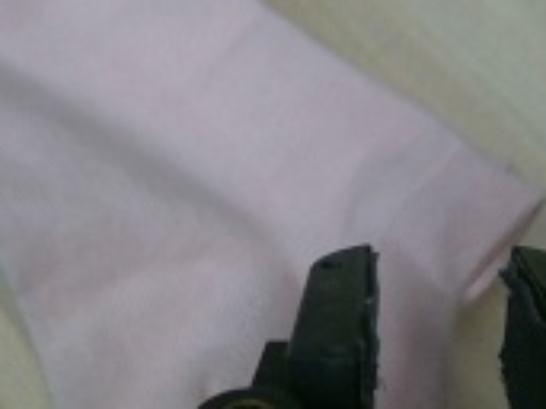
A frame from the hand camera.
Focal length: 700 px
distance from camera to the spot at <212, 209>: 14.9 cm
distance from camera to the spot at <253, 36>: 15.9 cm
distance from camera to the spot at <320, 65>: 15.5 cm
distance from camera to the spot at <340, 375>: 7.3 cm
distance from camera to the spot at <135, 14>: 16.8 cm
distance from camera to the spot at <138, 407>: 12.9 cm
